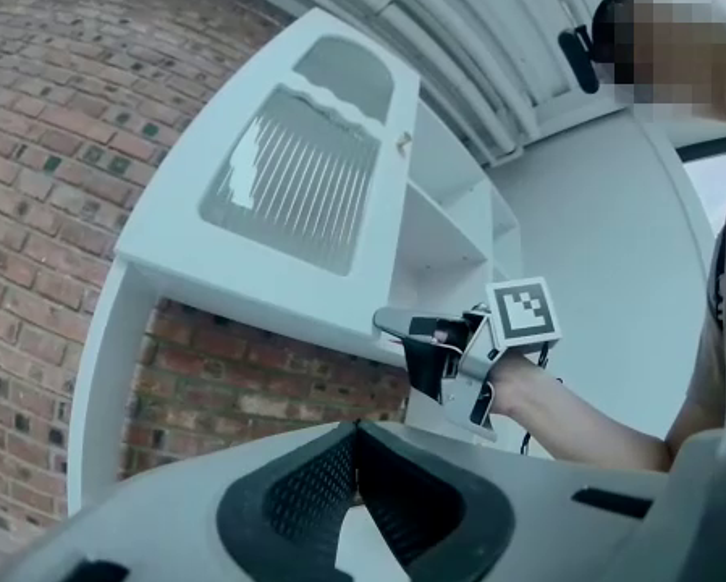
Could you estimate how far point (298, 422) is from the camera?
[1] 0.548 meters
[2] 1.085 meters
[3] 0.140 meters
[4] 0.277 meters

[1] 0.548 meters

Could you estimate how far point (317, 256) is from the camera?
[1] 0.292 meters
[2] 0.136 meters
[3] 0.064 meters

[1] 0.292 meters

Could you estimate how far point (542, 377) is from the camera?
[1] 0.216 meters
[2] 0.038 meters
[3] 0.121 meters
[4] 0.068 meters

[1] 0.216 meters

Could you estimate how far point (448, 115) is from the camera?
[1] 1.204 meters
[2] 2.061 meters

[1] 1.204 meters

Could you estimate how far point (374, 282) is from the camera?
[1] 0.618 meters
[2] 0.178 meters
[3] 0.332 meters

[3] 0.332 meters

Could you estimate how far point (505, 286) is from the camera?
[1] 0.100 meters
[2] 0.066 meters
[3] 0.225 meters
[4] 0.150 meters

[3] 0.225 meters

